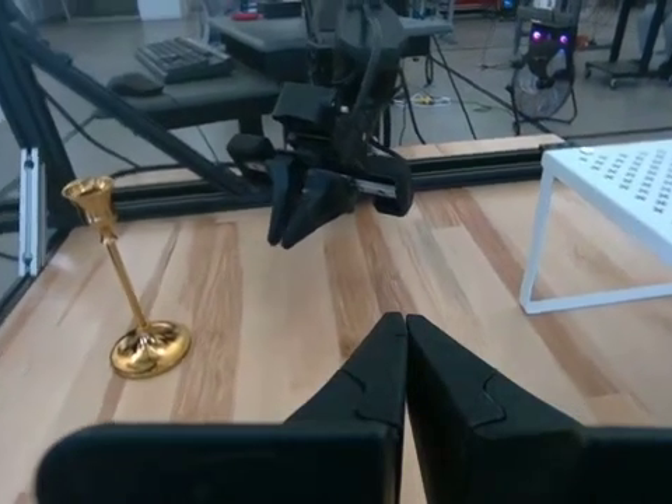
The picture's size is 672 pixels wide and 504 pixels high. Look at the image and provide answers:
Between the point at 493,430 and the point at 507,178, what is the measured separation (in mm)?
644

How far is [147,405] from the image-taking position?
354 mm

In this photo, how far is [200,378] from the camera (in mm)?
372

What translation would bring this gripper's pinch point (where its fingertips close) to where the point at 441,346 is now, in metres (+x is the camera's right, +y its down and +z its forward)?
(0.002, -0.002, -0.026)

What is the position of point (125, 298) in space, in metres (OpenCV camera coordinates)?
(-0.212, 0.048, 0.471)

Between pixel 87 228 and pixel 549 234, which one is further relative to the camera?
pixel 87 228

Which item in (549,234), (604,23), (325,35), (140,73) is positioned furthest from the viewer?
(604,23)

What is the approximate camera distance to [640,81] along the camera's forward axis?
156.67 inches

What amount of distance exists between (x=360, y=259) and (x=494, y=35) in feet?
16.092

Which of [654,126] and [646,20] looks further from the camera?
[646,20]

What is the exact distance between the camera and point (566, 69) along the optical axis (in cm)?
338.1

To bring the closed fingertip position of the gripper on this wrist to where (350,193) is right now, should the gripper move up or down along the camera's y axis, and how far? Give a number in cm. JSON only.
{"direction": "up", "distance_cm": 7.4}

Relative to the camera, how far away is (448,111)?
11.581 feet

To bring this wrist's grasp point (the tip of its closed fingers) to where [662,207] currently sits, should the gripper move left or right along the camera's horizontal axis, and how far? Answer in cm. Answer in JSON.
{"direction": "right", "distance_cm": 17.5}

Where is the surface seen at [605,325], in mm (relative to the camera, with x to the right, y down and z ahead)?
(239, 65, 388)

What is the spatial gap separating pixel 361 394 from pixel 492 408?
0.71 inches

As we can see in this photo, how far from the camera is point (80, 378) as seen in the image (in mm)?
382

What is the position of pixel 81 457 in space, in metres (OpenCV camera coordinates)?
(-0.019, 0.015, 0.035)

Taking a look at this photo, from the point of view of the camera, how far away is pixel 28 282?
1.661 ft

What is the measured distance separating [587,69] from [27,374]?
5.083 meters

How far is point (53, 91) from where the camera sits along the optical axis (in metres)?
0.531

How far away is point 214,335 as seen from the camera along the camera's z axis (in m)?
0.415

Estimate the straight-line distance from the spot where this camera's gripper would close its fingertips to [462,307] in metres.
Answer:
0.334

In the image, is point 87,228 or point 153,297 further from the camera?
point 87,228

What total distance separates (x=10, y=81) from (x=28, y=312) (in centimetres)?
25.7

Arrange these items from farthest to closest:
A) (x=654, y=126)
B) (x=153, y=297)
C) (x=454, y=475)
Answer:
(x=654, y=126), (x=153, y=297), (x=454, y=475)

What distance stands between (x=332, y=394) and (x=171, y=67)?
1.061m
